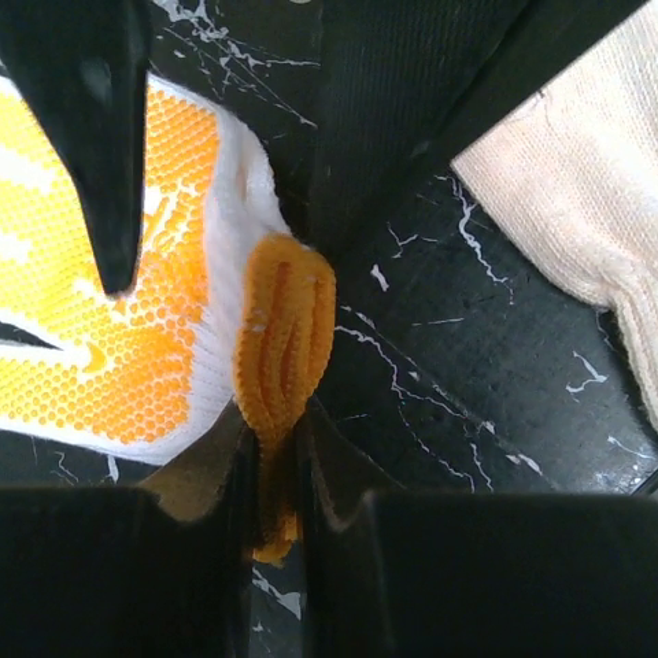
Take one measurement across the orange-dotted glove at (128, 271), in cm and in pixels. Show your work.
Physical size ≈ 12.7 cm
Edges: (49, 438), (209, 103)
Size in pixels = √((209 - 49)² + (438 - 103)²) = 371 px
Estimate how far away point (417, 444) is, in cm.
16.1
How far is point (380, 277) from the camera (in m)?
0.168
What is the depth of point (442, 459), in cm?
15.8
